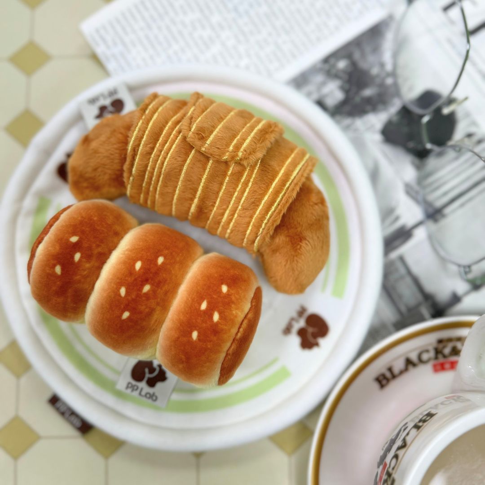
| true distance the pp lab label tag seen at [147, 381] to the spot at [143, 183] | 4 in. |
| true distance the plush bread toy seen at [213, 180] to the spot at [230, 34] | 4 in. |
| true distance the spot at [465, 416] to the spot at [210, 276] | 4 in. |
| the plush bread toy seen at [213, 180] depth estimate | 10 in. |
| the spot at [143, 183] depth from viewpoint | 11 in. |
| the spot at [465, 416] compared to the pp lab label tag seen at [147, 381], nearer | The spot at [465, 416]. |
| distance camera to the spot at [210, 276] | 10 in. |
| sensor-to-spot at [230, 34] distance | 13 in. |
